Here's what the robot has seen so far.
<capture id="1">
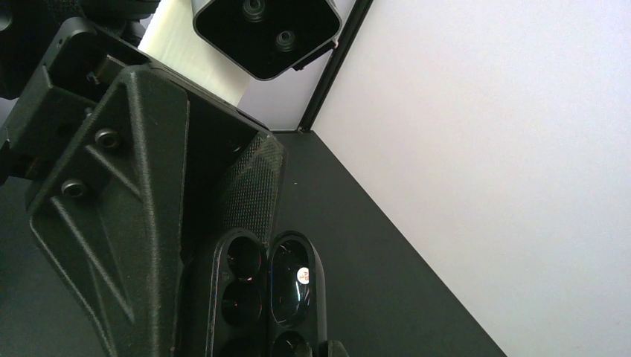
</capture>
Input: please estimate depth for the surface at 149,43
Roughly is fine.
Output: Roughly 5 inches
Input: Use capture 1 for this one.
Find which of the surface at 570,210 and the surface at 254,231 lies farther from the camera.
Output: The surface at 570,210
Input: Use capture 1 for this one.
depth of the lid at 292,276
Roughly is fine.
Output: Roughly 4 inches
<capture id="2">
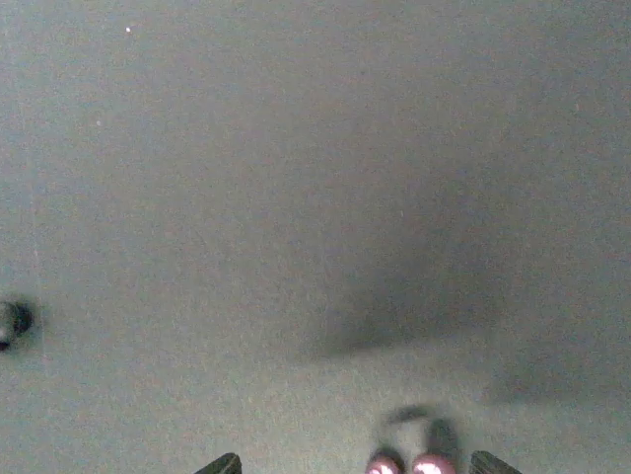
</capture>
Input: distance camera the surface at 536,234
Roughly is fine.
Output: Roughly 5 inches
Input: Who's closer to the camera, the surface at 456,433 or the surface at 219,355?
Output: The surface at 456,433
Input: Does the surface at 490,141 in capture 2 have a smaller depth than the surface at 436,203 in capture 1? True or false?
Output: True
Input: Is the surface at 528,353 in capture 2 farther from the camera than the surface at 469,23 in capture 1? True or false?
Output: False
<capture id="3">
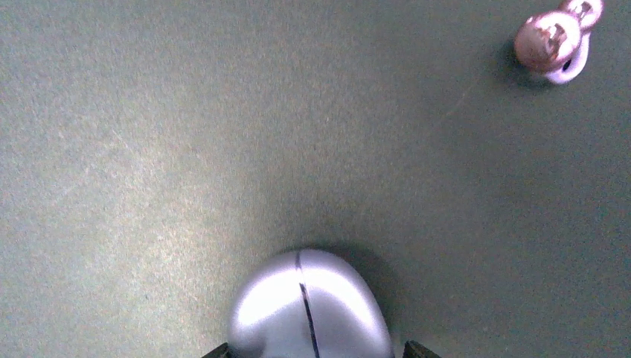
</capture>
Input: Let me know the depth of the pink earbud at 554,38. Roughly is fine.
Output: Roughly 4 inches
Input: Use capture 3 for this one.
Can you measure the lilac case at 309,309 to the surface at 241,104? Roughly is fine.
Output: Roughly 3 inches
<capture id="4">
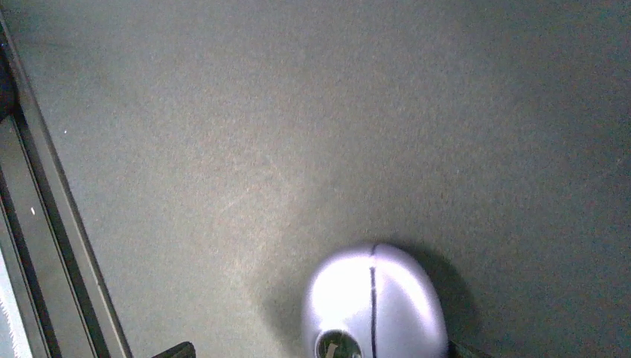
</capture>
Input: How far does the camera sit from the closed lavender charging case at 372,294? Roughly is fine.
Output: Roughly 4 inches
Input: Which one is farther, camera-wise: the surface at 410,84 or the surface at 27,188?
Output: The surface at 27,188
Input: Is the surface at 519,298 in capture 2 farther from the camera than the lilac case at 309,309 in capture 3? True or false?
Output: True
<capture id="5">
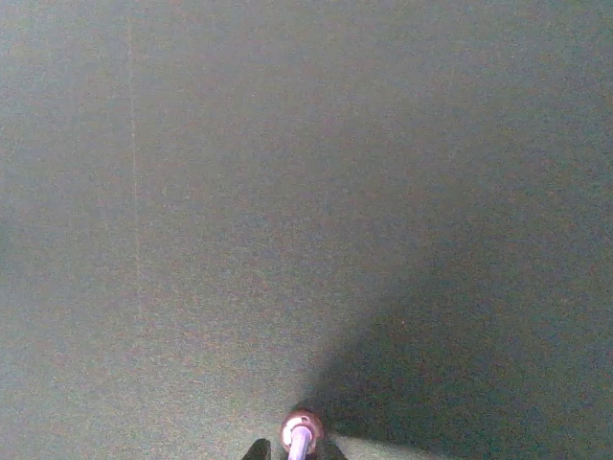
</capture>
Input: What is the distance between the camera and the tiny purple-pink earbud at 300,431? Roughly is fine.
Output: Roughly 5 inches
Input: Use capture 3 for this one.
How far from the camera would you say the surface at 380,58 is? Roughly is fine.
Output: Roughly 4 inches
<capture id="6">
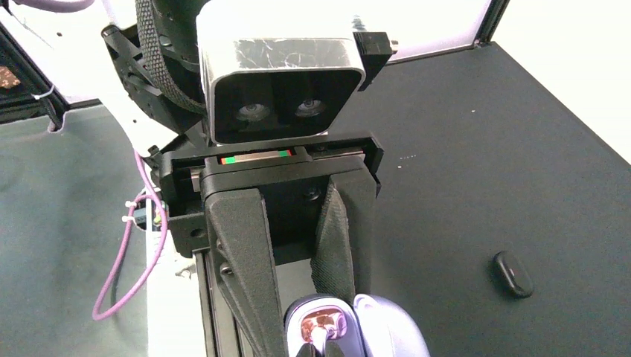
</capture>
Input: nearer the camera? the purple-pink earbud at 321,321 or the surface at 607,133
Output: The purple-pink earbud at 321,321
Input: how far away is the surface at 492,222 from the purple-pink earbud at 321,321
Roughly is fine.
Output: Roughly 19 inches
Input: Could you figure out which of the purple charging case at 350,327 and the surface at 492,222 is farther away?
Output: The surface at 492,222
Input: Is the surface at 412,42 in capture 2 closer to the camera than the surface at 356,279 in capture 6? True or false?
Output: False
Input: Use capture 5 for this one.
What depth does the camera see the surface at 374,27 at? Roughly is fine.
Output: Roughly 5 inches
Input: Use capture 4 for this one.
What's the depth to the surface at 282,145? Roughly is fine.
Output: Roughly 6 inches
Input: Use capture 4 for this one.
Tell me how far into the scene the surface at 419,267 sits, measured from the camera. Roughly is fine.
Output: Roughly 4 inches
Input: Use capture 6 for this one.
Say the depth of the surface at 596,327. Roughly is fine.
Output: Roughly 17 inches
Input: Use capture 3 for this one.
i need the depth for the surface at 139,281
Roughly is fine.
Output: Roughly 4 inches
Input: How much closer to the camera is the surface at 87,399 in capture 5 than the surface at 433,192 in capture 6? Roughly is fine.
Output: 16 inches
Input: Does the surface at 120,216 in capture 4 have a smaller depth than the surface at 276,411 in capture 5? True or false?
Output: False
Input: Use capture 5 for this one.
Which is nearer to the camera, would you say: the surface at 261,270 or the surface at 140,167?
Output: The surface at 261,270
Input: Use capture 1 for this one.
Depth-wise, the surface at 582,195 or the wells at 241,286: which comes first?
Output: The wells at 241,286
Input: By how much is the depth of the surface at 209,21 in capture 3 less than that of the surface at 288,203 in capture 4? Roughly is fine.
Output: 1 inch
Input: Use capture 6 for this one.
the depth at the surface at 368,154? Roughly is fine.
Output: Roughly 6 inches
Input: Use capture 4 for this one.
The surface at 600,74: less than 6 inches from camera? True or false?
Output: True
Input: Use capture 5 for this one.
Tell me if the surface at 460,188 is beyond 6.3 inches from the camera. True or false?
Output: False
